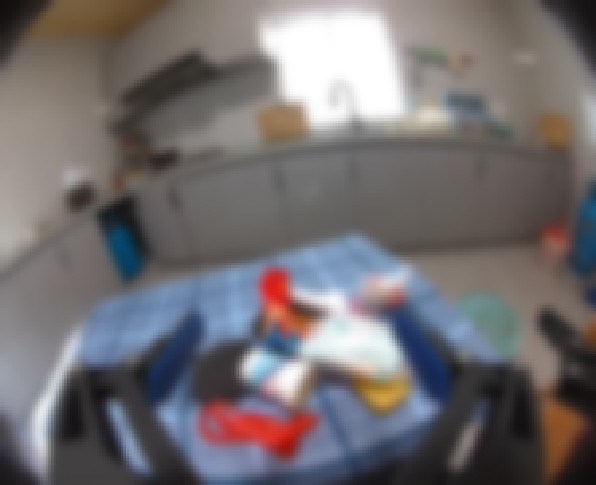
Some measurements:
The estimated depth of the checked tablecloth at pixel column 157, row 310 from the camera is fifty centimetres.
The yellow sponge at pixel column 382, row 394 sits twenty-three centimetres from the camera.
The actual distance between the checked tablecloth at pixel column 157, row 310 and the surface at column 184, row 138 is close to one hundred ninety-four centimetres.
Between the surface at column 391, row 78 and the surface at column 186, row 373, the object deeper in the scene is the surface at column 391, row 78.
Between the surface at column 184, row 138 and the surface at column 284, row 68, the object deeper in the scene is the surface at column 184, row 138.
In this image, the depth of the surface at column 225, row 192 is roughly one hundred forty-four centimetres.
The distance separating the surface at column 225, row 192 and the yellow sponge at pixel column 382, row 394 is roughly one hundred forty-four centimetres.
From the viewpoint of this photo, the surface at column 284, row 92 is one hundred fifty-seven centimetres away.
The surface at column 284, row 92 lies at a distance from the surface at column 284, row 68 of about twenty-two centimetres.
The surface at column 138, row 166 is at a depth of one hundred ninety-eight centimetres.
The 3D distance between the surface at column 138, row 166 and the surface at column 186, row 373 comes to two hundred fifty centimetres.
